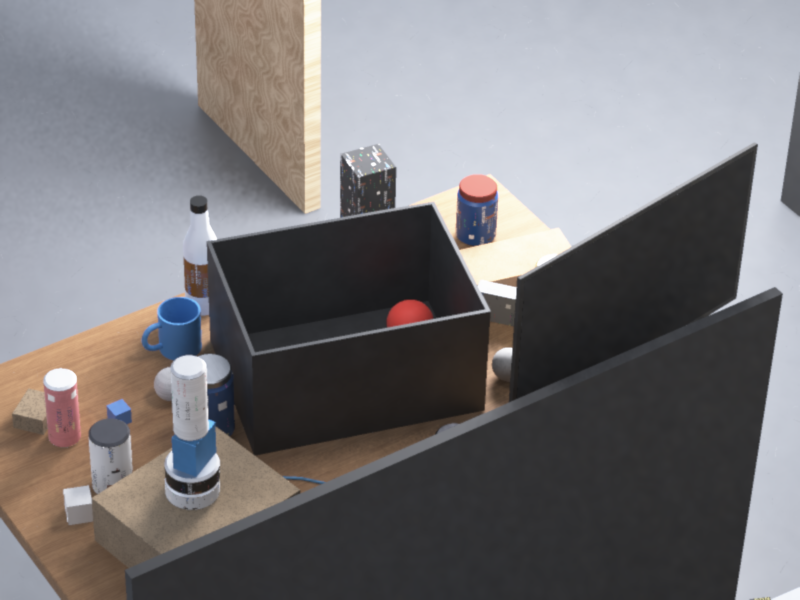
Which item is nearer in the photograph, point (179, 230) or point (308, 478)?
point (308, 478)

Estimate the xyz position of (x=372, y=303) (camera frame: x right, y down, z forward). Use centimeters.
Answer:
(-4.8, 0.6, 445.2)

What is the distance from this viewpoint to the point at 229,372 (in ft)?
13.565

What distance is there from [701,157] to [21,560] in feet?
6.443

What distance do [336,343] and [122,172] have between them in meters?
1.922

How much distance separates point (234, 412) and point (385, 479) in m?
0.492

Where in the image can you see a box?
(194,452)

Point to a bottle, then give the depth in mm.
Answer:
(197, 253), 4359 mm

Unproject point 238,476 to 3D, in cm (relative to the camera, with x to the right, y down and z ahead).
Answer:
(-25.4, 27.8, 401.1)

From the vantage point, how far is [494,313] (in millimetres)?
4438

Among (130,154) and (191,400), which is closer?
(191,400)

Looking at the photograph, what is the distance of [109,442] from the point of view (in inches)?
158.43

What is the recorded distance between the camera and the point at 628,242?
403.2 centimetres

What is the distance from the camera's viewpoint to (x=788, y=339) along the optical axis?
5489 millimetres

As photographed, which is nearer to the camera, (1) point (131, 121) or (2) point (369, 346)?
(2) point (369, 346)

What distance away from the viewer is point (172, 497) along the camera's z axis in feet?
12.940

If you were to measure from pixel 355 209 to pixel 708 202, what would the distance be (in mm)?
665

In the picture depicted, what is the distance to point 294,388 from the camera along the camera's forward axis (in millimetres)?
4114

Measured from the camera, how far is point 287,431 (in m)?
4.171
